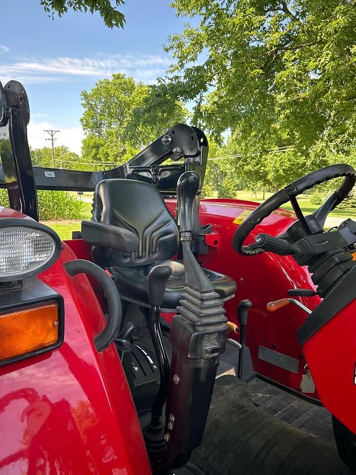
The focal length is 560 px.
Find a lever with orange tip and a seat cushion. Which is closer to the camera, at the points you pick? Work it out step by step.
Lever with orange tip: pixel (285, 303), depth ≈ 163.9 cm
Seat cushion: pixel (173, 288), depth ≈ 228.5 cm
Compare the depths: 163.9 < 228.5
Closer: lever with orange tip
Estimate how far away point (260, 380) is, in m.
2.329
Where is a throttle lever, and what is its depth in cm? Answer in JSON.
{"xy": [274, 244], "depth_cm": 146.5}
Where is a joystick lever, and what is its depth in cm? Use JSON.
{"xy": [162, 358], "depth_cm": 175.1}
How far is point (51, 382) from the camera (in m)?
1.133
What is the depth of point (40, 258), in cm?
111.7
